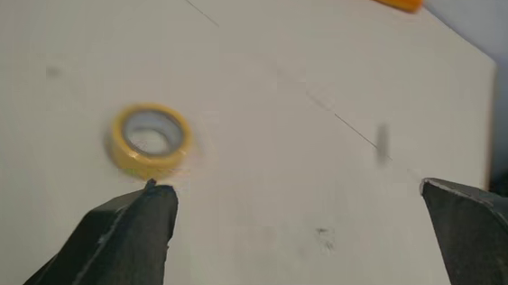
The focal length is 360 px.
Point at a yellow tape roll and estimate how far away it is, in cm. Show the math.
Pixel: (152, 117)
Opposite edges: (111, 125), (184, 155)
Size in pixels = √((184 - 111)² + (155 - 125)²) = 79 px
True size ≈ 4.4 cm
Depth = focal length · true size / size in pixels = 360 · 4.4 / 79 = 20.1 cm
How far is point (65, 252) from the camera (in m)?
0.061
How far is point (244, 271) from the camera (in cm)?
21.0
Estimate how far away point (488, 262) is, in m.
0.071
